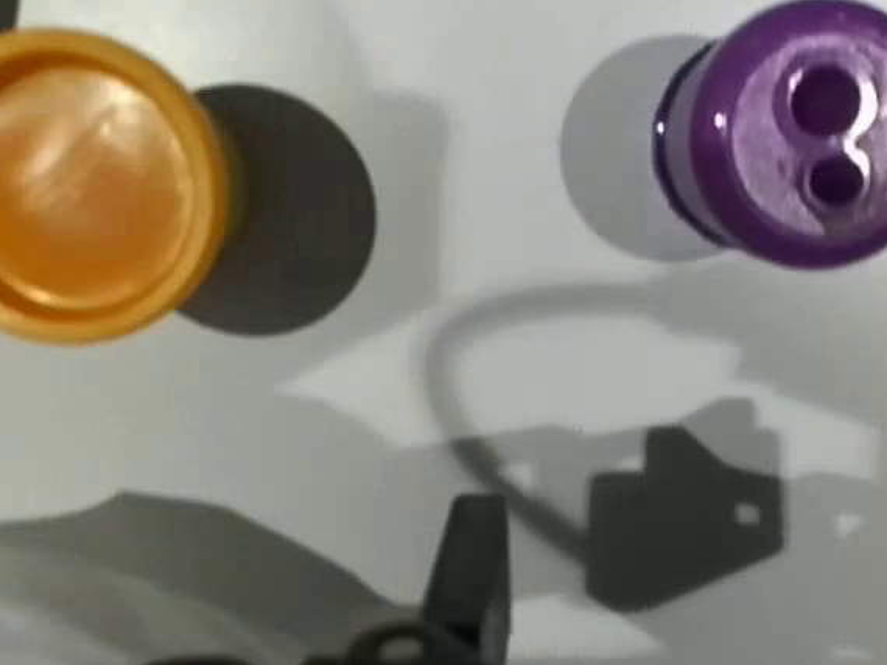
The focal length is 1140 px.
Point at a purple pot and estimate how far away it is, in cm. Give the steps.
Position in the image: (802, 128)
Endpoints: (733, 31), (882, 249)
Size in pixels = sqrt((882 - 733)**2 + (249 - 31)**2) = 264 px
Real size ~ 4.4 cm
Depth = focal length * real size / size in pixels = 1140 * 4.4 / 264 = 19.0 cm
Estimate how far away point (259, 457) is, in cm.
25.3
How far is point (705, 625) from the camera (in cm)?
26.8
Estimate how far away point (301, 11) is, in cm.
23.6
